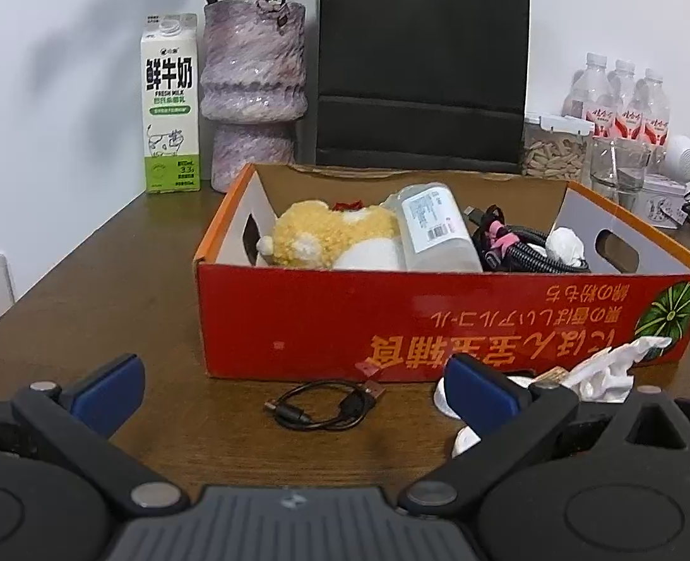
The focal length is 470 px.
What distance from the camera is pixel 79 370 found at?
24.5cm

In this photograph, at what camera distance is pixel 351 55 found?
0.51 m

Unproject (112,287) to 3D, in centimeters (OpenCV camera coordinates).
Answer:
(-18.3, 0.8, 34.0)

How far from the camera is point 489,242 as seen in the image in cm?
33.6

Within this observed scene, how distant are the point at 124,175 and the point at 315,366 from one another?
56.7 cm

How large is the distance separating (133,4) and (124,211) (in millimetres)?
332

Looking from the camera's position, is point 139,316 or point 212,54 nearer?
point 139,316

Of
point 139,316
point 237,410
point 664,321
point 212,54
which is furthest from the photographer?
point 212,54

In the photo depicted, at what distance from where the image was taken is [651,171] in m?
0.63

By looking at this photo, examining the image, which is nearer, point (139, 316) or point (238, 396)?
point (238, 396)

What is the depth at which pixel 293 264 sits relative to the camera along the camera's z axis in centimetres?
34.0

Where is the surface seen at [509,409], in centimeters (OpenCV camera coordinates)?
(4.0, 3.1, 10.6)

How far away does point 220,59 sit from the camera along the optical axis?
19.37 inches

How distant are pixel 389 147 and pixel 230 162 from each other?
198 mm

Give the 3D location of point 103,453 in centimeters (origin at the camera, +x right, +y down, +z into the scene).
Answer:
(-3.9, 3.0, 6.7)

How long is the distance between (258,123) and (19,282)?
1.937 feet

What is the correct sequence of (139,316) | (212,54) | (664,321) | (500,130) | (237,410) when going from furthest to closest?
(500,130)
(212,54)
(139,316)
(664,321)
(237,410)

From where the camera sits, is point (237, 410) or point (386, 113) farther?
point (386, 113)

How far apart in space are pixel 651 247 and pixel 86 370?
1.354ft

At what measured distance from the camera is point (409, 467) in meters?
0.21

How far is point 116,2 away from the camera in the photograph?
0.55 meters

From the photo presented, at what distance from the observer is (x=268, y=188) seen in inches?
17.11

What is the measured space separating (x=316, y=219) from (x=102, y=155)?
49.4 cm
